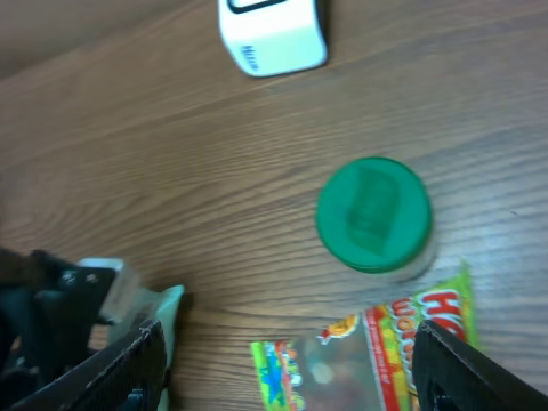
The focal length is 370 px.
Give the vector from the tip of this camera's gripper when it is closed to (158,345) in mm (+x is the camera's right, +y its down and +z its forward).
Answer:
(-32, 0, -2)

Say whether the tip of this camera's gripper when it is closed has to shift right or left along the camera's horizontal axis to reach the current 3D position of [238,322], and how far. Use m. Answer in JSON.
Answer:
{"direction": "left", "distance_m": 0.033}

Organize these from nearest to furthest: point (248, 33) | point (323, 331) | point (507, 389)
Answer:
point (507, 389), point (323, 331), point (248, 33)

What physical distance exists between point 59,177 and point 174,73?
0.657 ft

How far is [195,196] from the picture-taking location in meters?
0.375

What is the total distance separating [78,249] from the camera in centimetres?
42.8

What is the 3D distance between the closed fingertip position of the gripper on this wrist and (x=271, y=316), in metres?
0.217

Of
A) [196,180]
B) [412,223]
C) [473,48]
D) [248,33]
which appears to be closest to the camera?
[412,223]

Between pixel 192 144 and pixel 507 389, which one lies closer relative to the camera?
pixel 507 389

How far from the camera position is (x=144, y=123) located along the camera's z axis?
1.440 ft

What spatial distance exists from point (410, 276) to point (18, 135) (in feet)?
1.899

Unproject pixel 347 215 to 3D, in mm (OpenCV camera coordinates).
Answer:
(43, 6, 213)

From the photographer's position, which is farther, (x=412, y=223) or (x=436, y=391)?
(x=412, y=223)

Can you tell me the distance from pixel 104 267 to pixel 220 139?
177 millimetres

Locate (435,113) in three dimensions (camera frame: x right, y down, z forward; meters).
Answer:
(0.130, -0.074, 0.292)

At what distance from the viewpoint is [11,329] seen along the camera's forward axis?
0.159 meters

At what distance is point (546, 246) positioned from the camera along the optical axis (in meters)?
0.235

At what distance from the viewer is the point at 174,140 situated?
1.343 feet

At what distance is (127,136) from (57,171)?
12.0 cm

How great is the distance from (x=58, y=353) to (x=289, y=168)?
0.716 ft

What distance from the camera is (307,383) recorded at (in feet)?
0.783

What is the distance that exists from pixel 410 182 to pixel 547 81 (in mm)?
160

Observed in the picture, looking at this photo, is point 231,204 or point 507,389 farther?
point 231,204

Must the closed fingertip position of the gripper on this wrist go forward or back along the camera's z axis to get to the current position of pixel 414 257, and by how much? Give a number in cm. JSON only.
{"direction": "forward", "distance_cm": 10.8}

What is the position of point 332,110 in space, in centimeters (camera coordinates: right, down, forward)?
(5.3, -8.7, 33.4)

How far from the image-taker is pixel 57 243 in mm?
446

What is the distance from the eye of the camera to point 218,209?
358 millimetres
